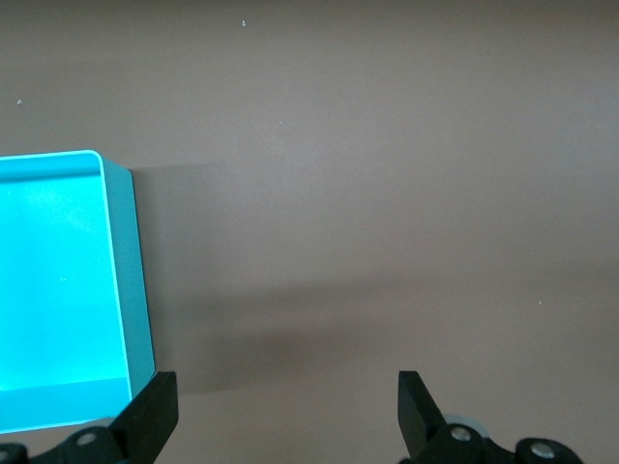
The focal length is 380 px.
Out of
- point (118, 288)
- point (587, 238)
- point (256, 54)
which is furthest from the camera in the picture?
point (587, 238)

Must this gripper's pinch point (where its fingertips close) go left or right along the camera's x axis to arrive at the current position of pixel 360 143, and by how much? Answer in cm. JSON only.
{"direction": "right", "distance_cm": 7.9}

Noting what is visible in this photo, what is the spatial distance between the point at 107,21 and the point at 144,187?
0.227 m

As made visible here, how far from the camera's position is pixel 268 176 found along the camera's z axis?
1.749 ft

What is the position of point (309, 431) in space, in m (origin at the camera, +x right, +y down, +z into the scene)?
(-0.004, 0.298, 0.568)

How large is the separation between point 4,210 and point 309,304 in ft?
1.462

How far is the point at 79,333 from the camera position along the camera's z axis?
537mm

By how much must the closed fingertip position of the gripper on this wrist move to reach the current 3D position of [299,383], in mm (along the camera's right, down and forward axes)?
(-9, 159, 397)

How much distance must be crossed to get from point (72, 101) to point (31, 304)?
292 mm

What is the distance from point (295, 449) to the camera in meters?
0.569

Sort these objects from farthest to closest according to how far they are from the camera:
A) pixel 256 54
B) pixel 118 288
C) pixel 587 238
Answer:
pixel 587 238
pixel 256 54
pixel 118 288

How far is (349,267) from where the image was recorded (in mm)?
550

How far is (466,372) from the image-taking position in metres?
0.574

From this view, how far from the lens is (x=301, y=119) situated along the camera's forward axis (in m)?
0.529

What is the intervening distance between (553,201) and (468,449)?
22.58 inches

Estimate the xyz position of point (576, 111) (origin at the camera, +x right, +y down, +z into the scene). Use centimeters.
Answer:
(39.1, -18.5, 55.0)

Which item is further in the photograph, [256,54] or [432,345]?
[432,345]

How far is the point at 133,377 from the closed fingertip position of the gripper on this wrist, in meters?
0.384

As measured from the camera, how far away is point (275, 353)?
55.5 cm

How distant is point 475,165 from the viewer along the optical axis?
0.548m

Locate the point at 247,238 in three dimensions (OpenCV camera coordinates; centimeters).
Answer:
(-9.4, 0.3, 53.9)

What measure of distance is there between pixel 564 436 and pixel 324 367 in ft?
1.322

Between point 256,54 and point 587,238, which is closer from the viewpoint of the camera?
point 256,54

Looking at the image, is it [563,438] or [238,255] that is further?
[563,438]

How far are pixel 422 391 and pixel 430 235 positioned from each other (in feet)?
1.472

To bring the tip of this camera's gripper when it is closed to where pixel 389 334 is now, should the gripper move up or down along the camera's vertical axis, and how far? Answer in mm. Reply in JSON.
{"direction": "down", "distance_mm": 86}

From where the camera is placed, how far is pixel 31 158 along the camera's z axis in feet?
1.383
